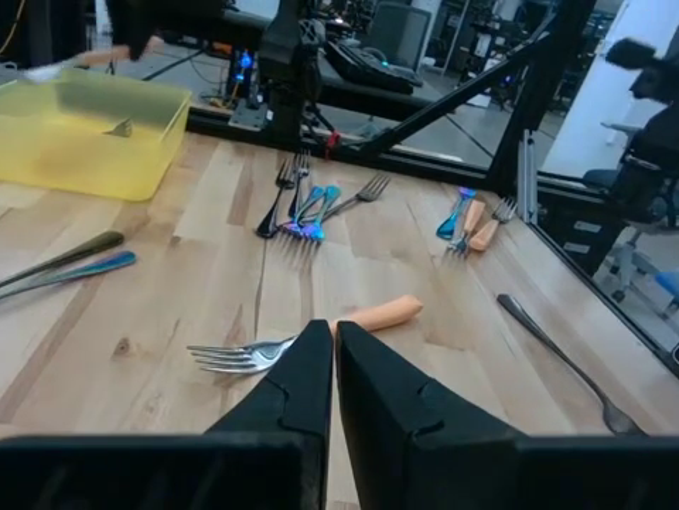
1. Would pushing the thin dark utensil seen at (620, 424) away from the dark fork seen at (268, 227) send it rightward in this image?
yes
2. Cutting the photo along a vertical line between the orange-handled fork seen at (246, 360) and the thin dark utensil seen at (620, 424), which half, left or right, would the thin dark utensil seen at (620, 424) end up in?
right
